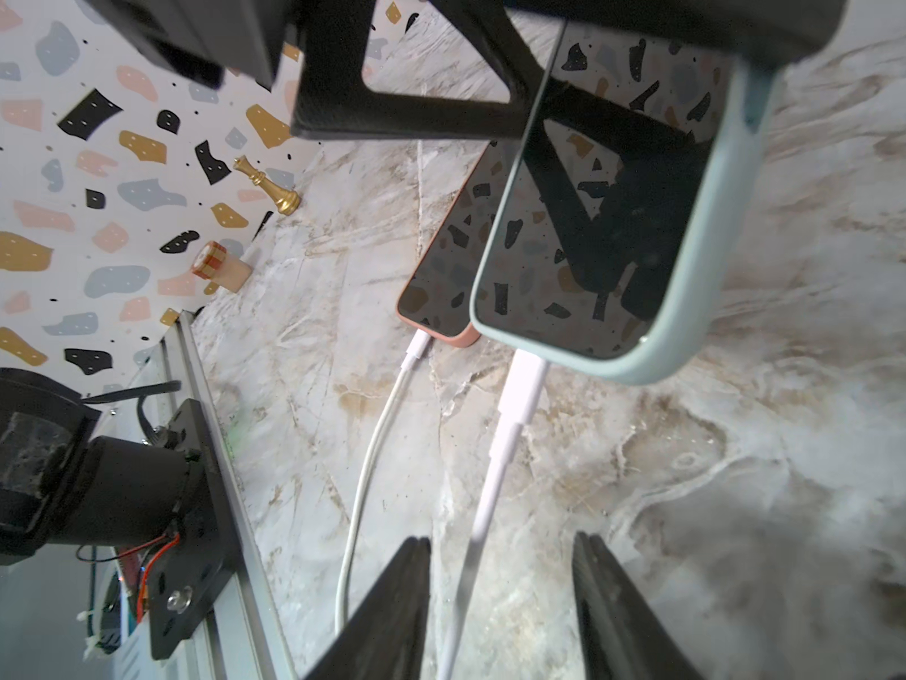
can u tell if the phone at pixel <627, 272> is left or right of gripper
Pretty sure it's right.
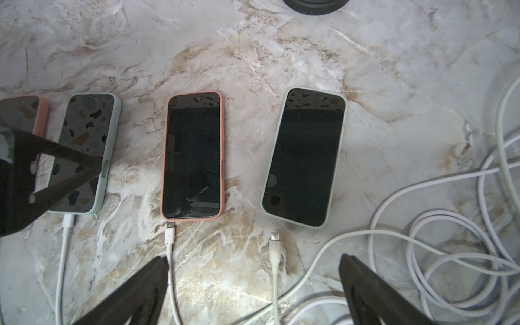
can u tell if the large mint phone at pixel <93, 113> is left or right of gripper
Pretty sure it's left.
